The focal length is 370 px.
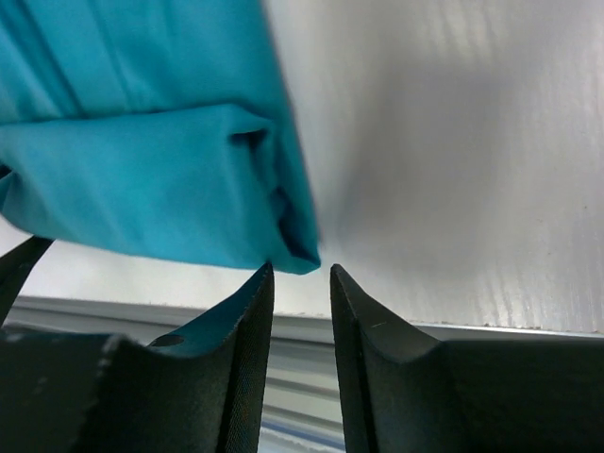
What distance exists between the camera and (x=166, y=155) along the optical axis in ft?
0.51

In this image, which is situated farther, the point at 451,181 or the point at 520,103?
the point at 451,181

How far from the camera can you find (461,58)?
10.5cm

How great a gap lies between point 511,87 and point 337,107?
0.05 m

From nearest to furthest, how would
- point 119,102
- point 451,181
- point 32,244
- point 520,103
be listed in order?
point 520,103 < point 451,181 < point 119,102 < point 32,244

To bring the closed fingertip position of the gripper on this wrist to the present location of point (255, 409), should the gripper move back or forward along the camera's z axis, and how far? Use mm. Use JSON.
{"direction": "back", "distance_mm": 55}

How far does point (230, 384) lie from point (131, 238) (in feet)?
0.46

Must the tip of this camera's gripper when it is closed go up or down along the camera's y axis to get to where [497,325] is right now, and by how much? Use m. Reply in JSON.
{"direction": "down", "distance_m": 0.022}

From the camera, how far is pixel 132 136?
0.518 feet

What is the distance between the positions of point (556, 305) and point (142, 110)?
0.18 meters

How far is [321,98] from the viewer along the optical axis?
13.1 centimetres

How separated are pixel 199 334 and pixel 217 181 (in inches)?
3.13

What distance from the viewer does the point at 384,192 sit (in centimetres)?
13.7

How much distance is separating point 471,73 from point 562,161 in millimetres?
37

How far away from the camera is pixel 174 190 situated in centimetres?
16.0

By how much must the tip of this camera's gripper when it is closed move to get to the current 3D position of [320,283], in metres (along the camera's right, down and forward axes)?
(0.008, 0.011, 0.027)

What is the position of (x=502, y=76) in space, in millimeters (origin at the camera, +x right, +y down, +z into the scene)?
(55, -41, 102)

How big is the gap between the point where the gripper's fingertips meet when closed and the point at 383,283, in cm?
3.7

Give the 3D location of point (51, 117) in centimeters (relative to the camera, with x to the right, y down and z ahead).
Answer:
(-13.2, -5.6, 19.3)

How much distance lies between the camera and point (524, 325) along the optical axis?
137 millimetres

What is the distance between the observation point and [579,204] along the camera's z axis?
109 mm

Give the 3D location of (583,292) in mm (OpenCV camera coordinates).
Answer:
(92, 22, 120)

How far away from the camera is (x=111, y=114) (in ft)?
0.59

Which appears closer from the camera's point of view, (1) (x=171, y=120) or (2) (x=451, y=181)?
(2) (x=451, y=181)

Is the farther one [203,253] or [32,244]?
[32,244]

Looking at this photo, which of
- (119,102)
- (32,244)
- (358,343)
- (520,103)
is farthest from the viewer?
(32,244)

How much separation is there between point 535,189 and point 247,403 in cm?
10.2
